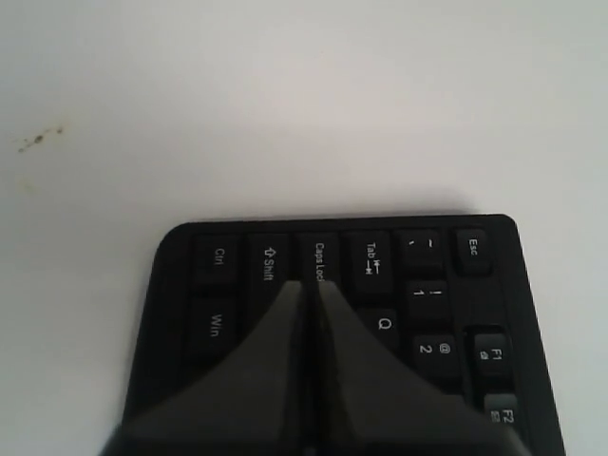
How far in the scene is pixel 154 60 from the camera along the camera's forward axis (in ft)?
0.753

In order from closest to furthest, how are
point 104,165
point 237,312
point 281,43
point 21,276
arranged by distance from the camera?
point 237,312, point 21,276, point 104,165, point 281,43

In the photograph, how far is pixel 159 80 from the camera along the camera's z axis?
0.225 metres

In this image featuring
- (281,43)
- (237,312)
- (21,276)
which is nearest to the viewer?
(237,312)

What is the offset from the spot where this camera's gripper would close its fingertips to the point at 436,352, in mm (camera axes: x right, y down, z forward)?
(43, 15, 37)

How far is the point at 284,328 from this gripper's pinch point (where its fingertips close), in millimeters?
33

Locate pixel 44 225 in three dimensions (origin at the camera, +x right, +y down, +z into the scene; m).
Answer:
(-0.107, 0.007, 0.195)

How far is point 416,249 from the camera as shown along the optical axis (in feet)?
0.563

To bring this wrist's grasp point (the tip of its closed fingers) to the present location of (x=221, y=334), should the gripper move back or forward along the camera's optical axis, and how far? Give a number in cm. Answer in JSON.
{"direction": "forward", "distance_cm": 4.0}

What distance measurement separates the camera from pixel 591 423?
17.0cm

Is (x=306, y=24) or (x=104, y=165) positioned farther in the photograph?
(x=306, y=24)

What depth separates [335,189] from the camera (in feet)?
0.667

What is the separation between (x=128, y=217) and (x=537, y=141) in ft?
0.602

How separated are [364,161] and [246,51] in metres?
0.082

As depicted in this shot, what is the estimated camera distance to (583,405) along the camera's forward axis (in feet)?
0.564

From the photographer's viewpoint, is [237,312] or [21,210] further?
[21,210]

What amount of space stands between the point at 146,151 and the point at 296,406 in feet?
0.554

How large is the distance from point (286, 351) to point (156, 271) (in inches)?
4.27

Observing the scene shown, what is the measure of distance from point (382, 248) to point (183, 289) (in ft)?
0.243

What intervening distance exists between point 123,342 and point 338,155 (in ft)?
0.382

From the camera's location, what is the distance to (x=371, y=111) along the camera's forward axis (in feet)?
0.720

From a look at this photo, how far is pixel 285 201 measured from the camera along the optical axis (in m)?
0.201

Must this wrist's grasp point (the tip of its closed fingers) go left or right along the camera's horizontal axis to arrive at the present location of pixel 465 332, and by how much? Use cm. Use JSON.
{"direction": "right", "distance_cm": 5.4}

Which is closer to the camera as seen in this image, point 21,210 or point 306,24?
point 21,210

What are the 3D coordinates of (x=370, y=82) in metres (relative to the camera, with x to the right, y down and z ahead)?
(0.032, -0.061, 0.226)

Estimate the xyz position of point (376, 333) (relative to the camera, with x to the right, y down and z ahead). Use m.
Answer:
(0.025, 0.043, 0.160)

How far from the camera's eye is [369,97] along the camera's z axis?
0.223 m
